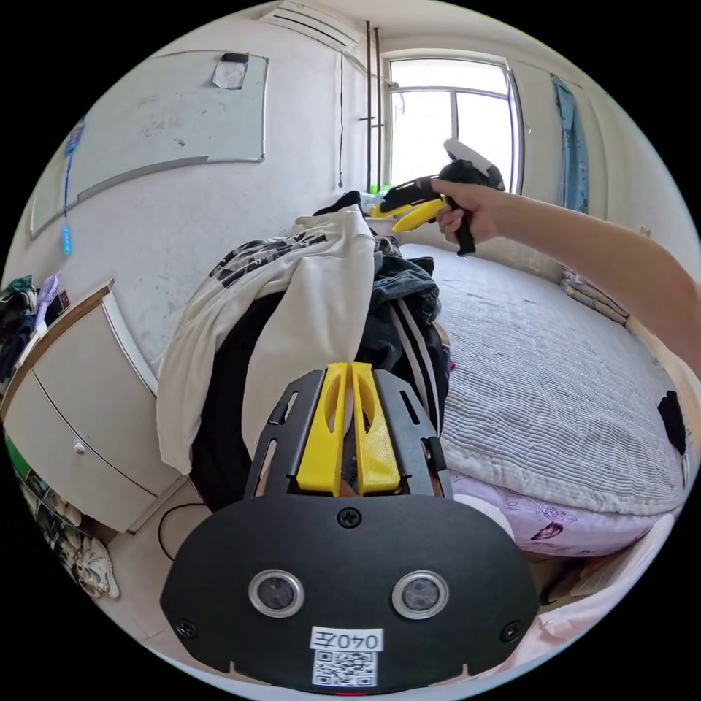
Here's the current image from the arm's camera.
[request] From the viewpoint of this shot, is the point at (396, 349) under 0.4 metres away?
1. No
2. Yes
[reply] 2. Yes
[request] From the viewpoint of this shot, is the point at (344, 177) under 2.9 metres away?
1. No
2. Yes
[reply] 2. Yes
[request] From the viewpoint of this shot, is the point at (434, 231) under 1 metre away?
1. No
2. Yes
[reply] 1. No
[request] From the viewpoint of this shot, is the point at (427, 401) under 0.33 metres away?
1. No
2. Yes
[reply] 2. Yes
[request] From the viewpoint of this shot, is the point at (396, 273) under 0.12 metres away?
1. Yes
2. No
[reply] 2. No
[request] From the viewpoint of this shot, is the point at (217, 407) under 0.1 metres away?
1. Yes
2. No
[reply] 2. No
